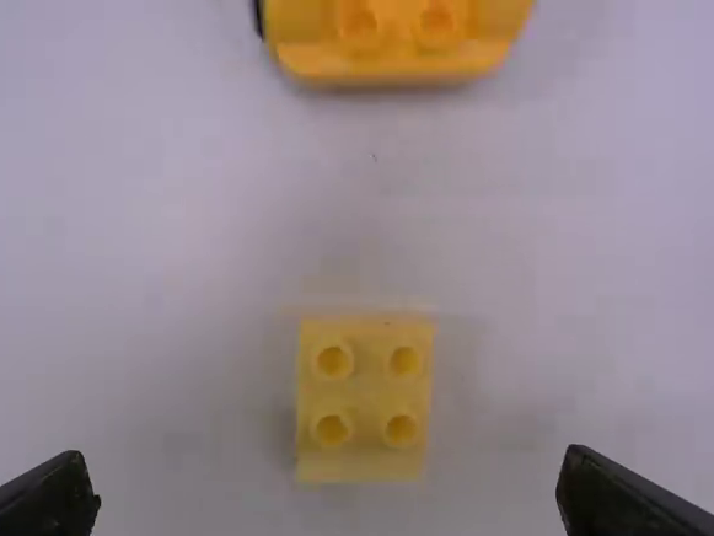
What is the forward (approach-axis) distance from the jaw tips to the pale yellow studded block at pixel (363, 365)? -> 26 mm
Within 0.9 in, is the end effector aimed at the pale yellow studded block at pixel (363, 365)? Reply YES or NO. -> YES
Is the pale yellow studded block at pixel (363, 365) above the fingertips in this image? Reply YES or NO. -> YES
